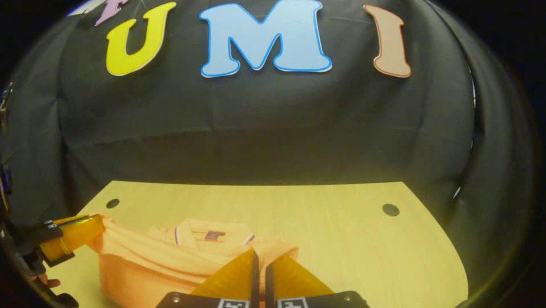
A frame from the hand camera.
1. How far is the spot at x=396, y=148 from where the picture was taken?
around 49.6 centimetres
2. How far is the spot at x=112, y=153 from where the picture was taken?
around 50.8 centimetres
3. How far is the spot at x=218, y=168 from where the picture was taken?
around 54.0 centimetres
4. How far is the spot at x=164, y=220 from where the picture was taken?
around 37.0 centimetres
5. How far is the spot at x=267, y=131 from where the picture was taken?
around 49.7 centimetres
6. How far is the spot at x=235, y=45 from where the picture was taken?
around 40.3 centimetres
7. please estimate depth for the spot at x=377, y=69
around 40.1 centimetres
